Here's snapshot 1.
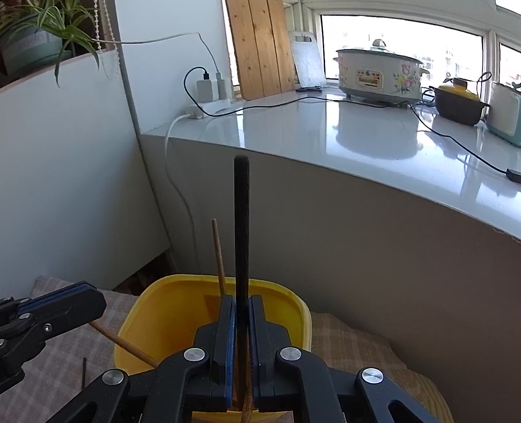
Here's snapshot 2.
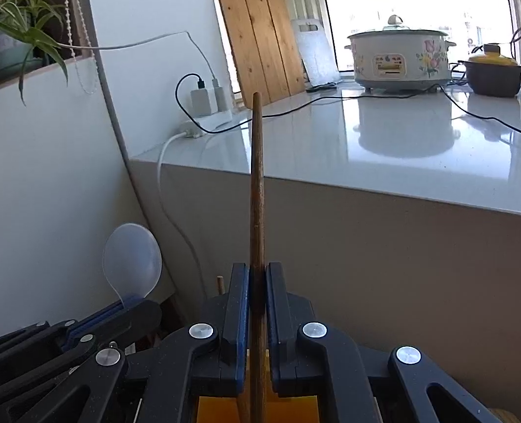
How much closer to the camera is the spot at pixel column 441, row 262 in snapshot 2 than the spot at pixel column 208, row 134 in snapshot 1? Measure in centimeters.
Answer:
19.2
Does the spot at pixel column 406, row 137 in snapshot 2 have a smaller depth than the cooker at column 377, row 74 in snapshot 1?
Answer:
yes
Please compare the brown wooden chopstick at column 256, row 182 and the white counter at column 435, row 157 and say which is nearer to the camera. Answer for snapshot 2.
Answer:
brown wooden chopstick
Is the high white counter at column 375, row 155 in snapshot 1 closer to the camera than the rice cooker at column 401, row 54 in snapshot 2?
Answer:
yes
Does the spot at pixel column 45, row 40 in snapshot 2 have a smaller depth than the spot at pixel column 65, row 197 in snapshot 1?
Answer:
yes
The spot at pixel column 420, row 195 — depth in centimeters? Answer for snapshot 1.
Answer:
22.0
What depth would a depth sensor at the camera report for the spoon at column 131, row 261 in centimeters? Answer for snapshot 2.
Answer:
15.6
